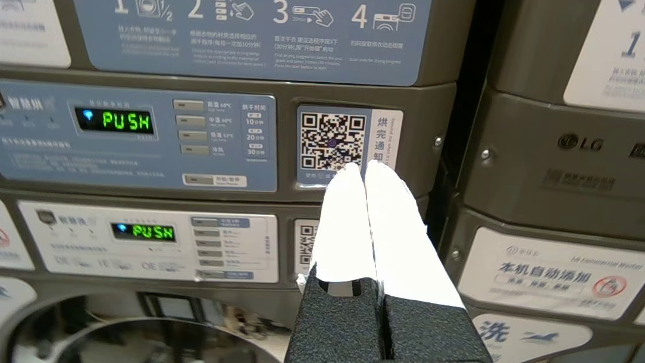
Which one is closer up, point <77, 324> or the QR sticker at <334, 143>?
The QR sticker at <334, 143> is the nearer one.
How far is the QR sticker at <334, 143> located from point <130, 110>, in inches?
I'd say 7.4in.
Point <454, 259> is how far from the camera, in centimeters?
45.9cm.
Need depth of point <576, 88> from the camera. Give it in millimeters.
Depth: 323mm.
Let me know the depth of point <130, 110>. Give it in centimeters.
Depth: 35.6cm.
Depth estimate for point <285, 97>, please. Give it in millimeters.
It's 350mm away.
